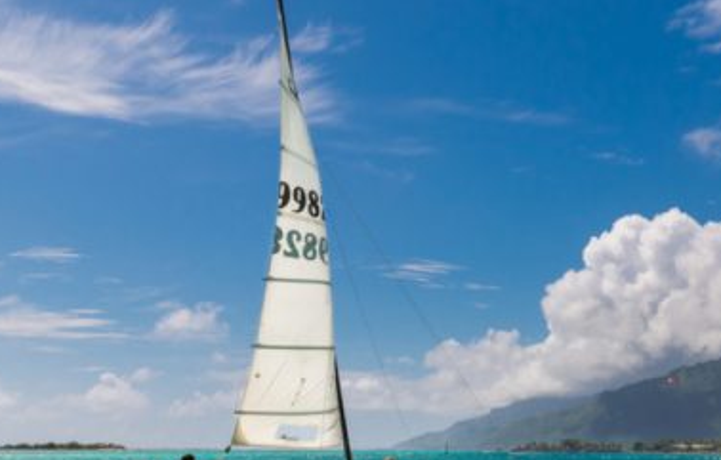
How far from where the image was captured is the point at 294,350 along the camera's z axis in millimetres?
27620

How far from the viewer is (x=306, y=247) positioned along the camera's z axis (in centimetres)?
2793

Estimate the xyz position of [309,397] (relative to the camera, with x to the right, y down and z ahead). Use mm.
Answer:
(-1302, 4807, 27807)

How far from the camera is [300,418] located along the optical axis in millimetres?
27638

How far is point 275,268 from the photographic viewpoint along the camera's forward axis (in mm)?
27525

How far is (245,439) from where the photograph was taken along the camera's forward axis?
1072 inches

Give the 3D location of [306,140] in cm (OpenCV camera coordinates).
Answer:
(-143, -256, 2812)

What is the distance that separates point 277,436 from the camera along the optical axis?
1077 inches

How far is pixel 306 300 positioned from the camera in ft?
91.2

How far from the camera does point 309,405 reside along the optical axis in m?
27.8

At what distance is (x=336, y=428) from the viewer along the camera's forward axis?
93.2 ft
